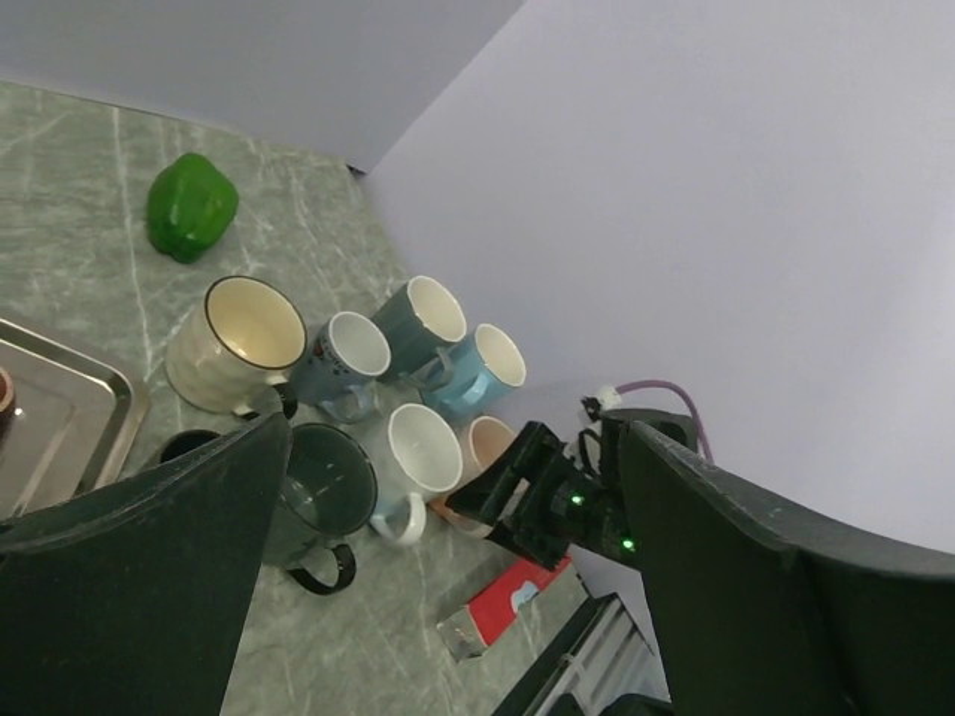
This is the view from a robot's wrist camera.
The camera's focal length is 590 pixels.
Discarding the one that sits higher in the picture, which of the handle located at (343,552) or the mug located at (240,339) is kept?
The handle
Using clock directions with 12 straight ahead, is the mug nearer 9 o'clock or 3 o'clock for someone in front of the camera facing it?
3 o'clock
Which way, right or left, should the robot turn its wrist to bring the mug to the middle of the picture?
Left
